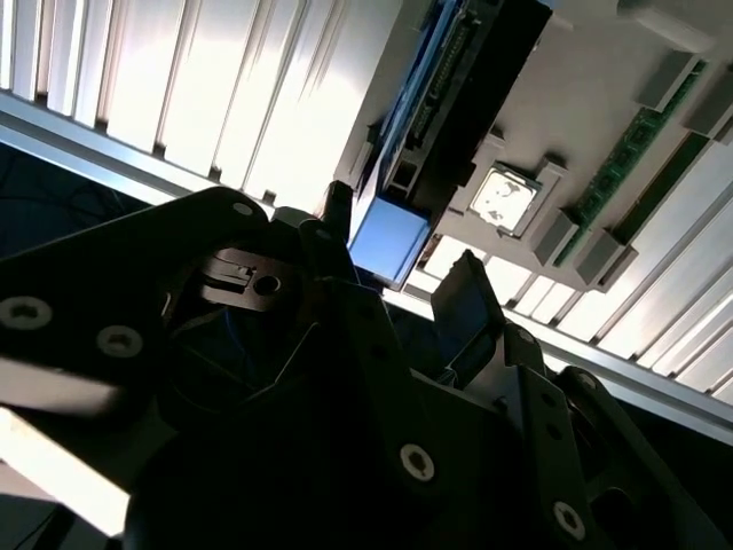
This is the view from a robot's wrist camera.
Which has the larger distance to the camera, the surface at column 598, row 52 or the surface at column 91, row 479? The surface at column 598, row 52, it's more distant.
Order the surface at column 201, row 109 and the surface at column 52, row 177 by distance to the camera: which is closest? The surface at column 201, row 109 sits closer.
Is it the surface at column 380, row 132 or the surface at column 593, row 308 that's farther from the camera? The surface at column 593, row 308 sits farther back.
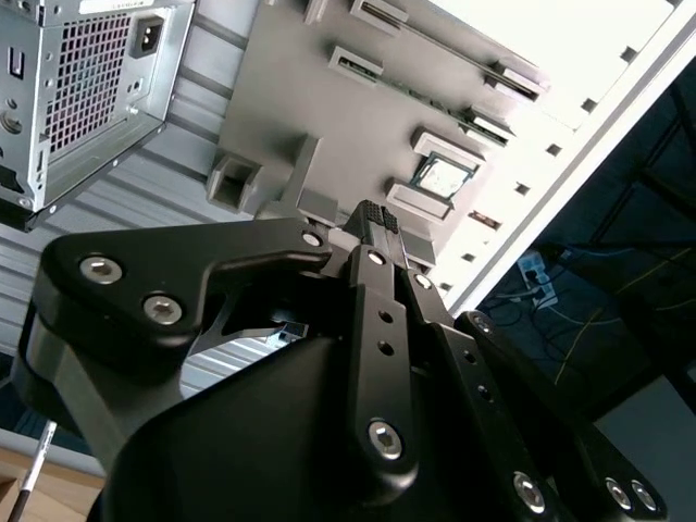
Which has the larger distance to the camera, the surface at column 29, row 186 or the surface at column 158, row 187? The surface at column 158, row 187, it's more distant.
Order the surface at column 489, row 133 and the surface at column 108, row 343 by distance to the camera: which is closest? The surface at column 108, row 343 sits closer.
Is it the surface at column 625, row 252 or the surface at column 315, row 389 that's farther from the camera? The surface at column 625, row 252 sits farther back.
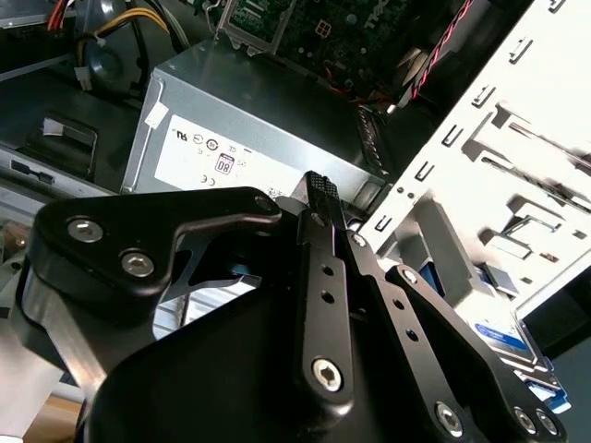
Which has the larger distance to the camera, the surface at column 447, row 207 or the surface at column 30, row 55? The surface at column 447, row 207, it's more distant.
Order the surface at column 290, row 21 and the surface at column 204, row 179 by distance to the camera: which is closest? The surface at column 204, row 179 sits closer.
Is it the surface at column 377, row 149 or the surface at column 315, row 413 that's farther from the camera? The surface at column 377, row 149 sits farther back.
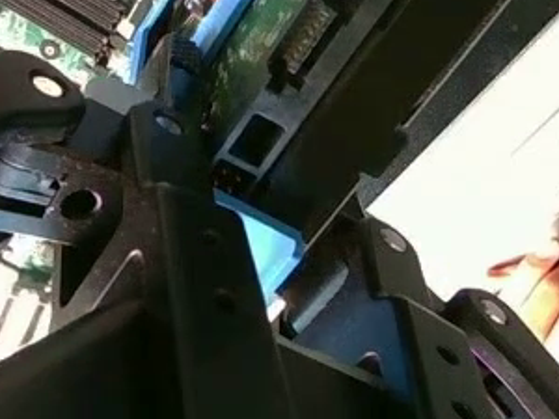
Which has the larger distance to the camera, the surface at column 438, row 142 or the surface at column 38, row 13? The surface at column 438, row 142, it's more distant.
Order the surface at column 505, row 278 and the surface at column 53, row 393 by distance to the camera: which is closest? The surface at column 53, row 393 sits closer.
Is it the surface at column 95, row 319 or the surface at column 444, row 140 that's farther from the camera? The surface at column 444, row 140 sits farther back.
